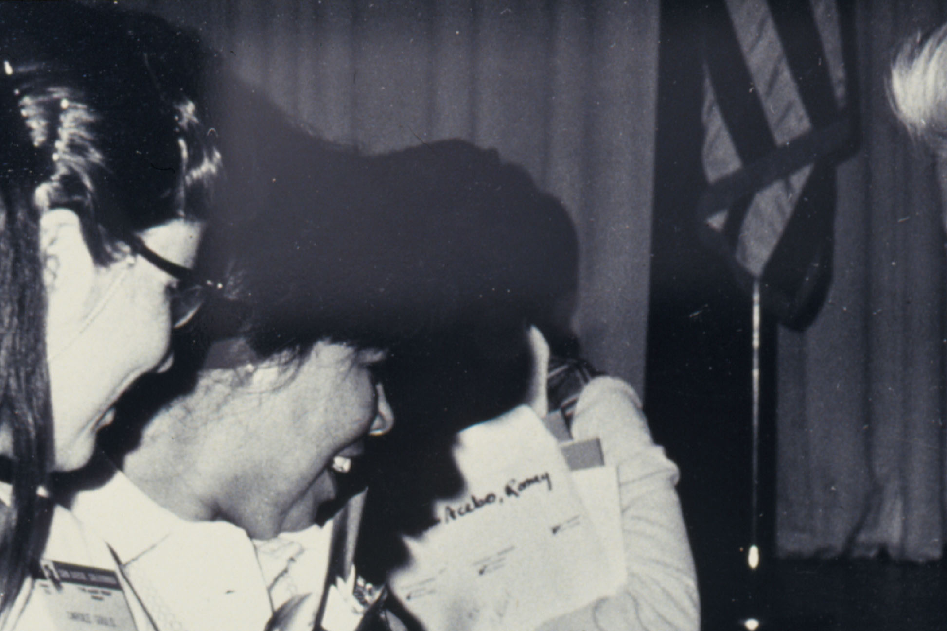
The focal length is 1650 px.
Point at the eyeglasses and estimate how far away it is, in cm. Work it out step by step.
Position in the image: (182, 285)
Opposite edges: (134, 235), (199, 308)
Span in the image = √((199 - 134)² + (308 - 235)²) = 98 px
True span ≈ 5.2 cm
Distance from the camera = focal length × true span / span in the image = 1650 × 5.2 / 98 = 87.6 cm
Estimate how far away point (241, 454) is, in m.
1.05
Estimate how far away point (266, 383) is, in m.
1.07
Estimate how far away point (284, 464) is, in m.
1.09
